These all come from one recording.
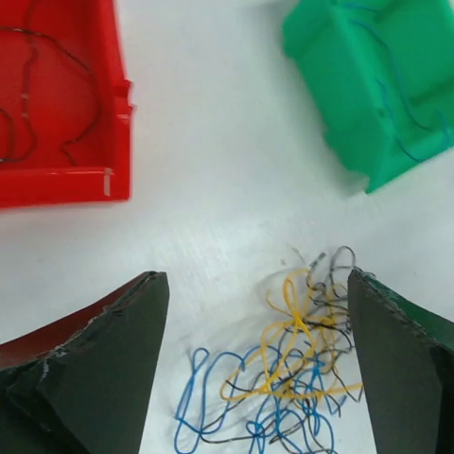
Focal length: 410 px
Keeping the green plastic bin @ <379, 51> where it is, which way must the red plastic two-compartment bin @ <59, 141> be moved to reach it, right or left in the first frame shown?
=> right
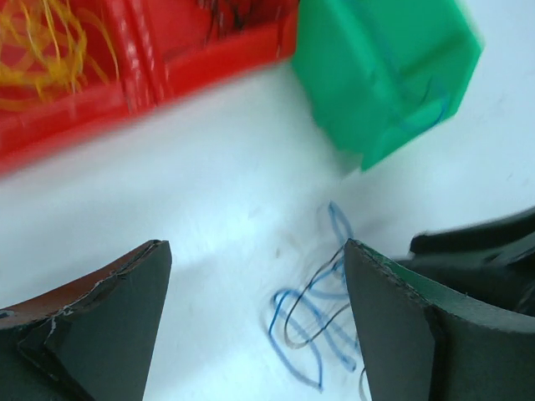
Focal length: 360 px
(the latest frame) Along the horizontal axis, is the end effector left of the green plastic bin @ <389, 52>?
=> yes
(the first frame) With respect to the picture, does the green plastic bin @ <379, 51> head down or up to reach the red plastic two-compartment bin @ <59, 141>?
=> down
